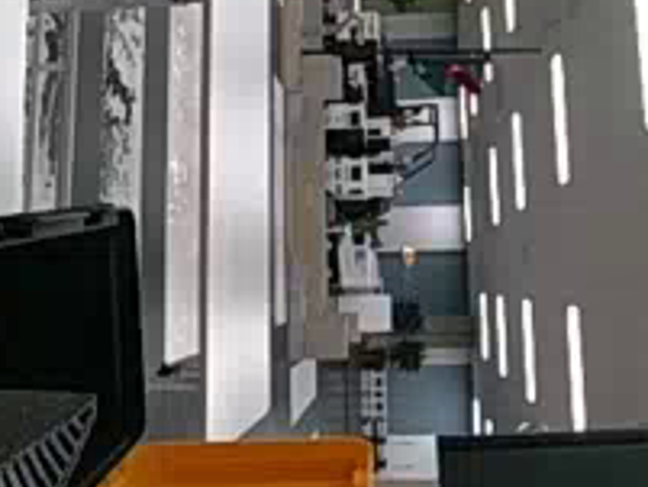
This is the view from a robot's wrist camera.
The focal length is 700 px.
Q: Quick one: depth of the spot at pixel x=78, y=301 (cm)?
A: 52.6 centimeters.
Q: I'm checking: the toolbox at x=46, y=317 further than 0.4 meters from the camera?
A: Yes.
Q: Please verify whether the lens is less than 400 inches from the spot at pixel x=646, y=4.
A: Yes.
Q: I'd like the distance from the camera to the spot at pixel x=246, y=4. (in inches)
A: 64.3 inches.
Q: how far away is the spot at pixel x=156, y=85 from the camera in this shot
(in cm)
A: 317.0 centimeters.
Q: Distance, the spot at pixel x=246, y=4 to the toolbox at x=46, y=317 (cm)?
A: 127.1 centimeters.
